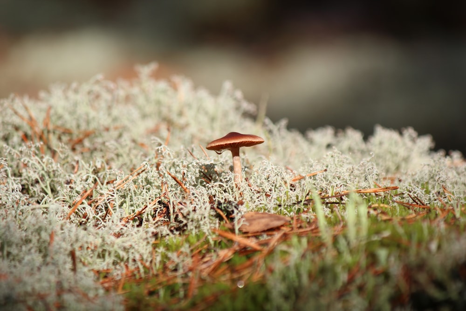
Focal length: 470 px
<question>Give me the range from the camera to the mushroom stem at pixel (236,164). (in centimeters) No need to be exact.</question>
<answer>24 centimeters</answer>
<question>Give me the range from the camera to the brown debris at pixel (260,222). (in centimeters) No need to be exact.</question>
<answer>20 centimeters</answer>
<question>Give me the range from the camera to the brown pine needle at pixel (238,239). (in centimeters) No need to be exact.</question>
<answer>19 centimeters</answer>
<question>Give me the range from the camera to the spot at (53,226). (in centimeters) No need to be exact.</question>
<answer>20 centimeters</answer>
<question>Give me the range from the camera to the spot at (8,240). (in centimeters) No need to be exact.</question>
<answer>19 centimeters</answer>
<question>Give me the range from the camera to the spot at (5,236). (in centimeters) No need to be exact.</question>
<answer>19 centimeters</answer>
